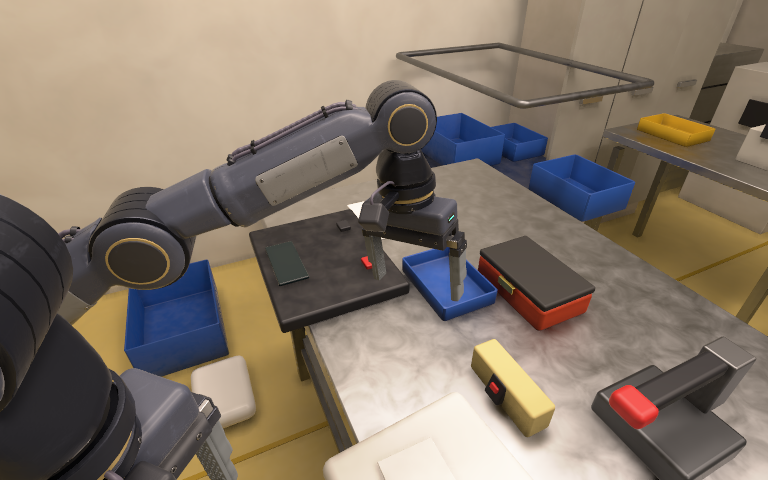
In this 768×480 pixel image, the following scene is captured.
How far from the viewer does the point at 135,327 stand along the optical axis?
1849 millimetres

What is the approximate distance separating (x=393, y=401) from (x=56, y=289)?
64.7 centimetres

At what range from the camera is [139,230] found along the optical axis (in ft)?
1.362

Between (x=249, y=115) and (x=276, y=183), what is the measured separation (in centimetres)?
179.2

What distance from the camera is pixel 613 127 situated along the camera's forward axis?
2.296 m

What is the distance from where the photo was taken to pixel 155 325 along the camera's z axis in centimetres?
200.3

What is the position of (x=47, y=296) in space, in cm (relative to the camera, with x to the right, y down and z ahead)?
(-12.2, 2.1, 15.1)

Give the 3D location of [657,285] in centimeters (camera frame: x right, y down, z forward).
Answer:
(64.7, 10.8, 98.3)

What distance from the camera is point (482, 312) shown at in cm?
91.3

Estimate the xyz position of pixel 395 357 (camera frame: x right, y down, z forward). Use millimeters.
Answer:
(22, 230, 812)

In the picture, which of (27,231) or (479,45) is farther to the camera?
(479,45)

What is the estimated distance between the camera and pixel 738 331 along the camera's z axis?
0.861m

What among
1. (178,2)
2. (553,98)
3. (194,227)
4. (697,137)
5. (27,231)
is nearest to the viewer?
(27,231)

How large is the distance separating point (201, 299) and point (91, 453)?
2.158m

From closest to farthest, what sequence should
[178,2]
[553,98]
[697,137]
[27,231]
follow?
[27,231] → [553,98] → [178,2] → [697,137]

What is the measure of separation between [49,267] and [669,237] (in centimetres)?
311.0

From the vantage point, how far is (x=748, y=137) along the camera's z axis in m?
1.707

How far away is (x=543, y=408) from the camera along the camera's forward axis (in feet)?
2.138

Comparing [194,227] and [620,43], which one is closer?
[194,227]

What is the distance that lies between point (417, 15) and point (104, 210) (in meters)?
1.824

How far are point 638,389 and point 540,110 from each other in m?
2.094

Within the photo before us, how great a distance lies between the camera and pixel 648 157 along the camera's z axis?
2576 mm

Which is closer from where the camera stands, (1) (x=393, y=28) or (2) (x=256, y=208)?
(2) (x=256, y=208)
